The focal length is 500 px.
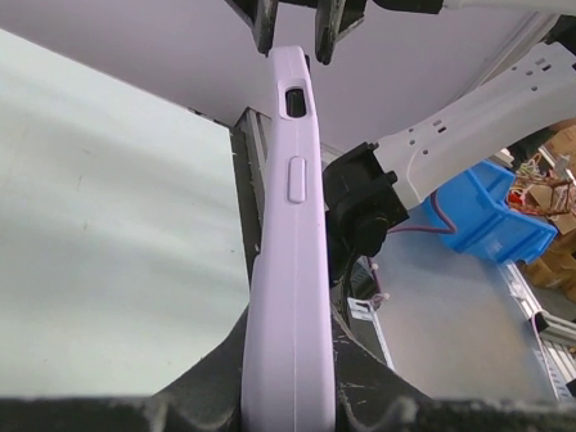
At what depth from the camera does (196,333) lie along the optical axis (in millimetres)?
427

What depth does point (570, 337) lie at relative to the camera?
0.84 metres

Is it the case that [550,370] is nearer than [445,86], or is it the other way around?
[550,370]

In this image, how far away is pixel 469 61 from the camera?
0.81 meters

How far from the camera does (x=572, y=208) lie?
3.59 m

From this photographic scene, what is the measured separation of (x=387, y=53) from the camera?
772mm

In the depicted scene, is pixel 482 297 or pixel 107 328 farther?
pixel 482 297

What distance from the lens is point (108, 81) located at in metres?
0.63

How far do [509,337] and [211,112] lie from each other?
579 millimetres

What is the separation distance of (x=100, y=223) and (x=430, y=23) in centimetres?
56.2

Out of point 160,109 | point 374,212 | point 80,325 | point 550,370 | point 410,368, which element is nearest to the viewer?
point 80,325

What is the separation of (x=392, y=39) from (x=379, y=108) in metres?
0.12

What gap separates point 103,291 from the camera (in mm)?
404

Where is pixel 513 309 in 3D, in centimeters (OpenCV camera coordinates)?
(38.5, 15.9, 83.8)

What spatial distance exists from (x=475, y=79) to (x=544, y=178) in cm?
342.7

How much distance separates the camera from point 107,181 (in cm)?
50.0

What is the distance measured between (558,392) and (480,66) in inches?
20.56

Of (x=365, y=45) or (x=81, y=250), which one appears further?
(x=365, y=45)

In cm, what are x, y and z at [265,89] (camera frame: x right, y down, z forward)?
(-3.5, -19.5, 78.8)

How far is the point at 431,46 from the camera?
2.555 ft

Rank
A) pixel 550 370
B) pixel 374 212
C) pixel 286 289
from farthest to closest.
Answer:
pixel 550 370 > pixel 374 212 > pixel 286 289

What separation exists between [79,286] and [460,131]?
0.36 m

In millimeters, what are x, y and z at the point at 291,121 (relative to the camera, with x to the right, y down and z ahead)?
(1, -23, 122)
